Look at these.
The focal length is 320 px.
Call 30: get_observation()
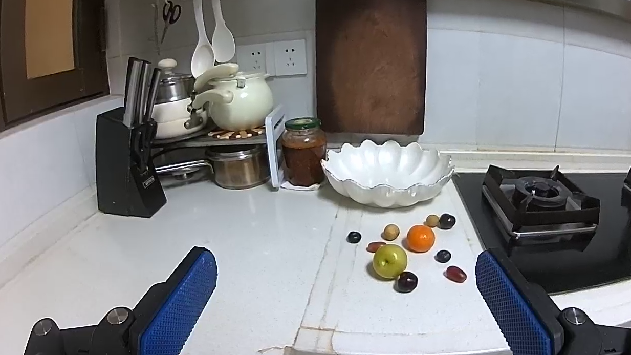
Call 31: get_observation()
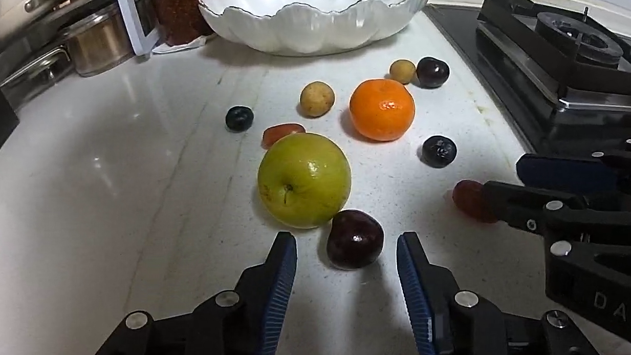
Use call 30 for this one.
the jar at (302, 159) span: 15.7 cm
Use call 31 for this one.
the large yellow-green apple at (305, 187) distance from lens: 14.2 cm
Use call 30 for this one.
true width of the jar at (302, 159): 9.6 cm
